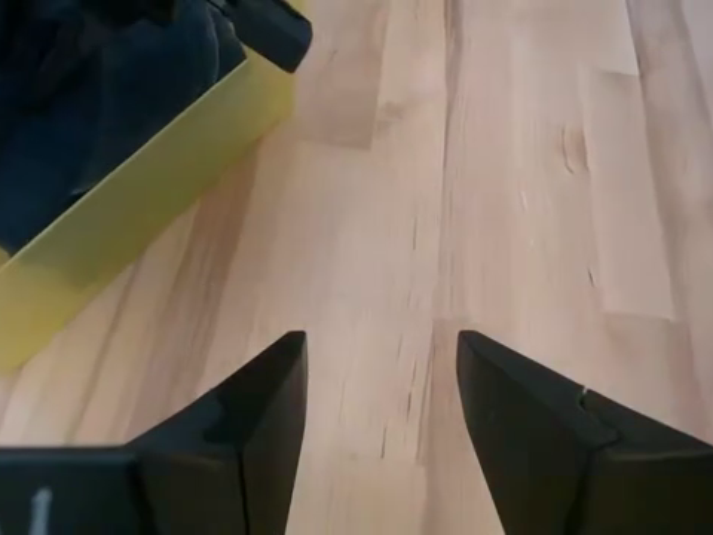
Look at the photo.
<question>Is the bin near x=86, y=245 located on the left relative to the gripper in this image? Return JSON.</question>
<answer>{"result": true}</answer>
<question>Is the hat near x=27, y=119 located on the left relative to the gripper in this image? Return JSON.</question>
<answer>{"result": true}</answer>
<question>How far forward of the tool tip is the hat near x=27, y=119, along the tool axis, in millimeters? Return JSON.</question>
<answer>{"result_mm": 107}</answer>
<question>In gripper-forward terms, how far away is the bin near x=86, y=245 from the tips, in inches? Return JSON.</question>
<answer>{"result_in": 4.4}</answer>
